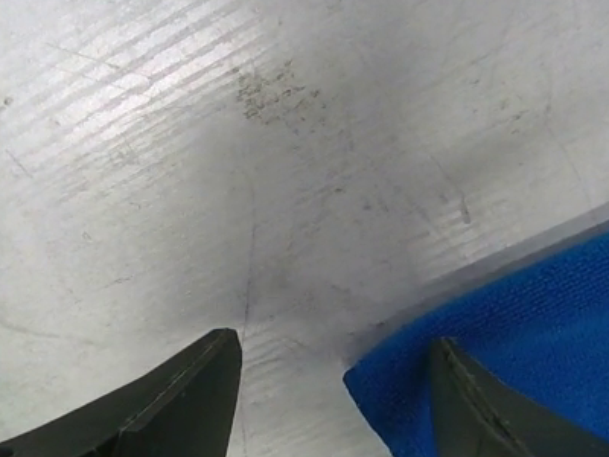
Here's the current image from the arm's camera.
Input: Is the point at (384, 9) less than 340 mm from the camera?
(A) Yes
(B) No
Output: (A) Yes
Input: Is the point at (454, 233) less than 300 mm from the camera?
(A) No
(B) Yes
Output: (B) Yes
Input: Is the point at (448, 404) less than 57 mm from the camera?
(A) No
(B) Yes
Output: (A) No
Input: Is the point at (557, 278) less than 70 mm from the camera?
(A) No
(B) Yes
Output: (A) No
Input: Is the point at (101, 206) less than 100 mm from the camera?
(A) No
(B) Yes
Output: (A) No
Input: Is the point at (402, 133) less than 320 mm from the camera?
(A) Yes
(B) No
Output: (A) Yes
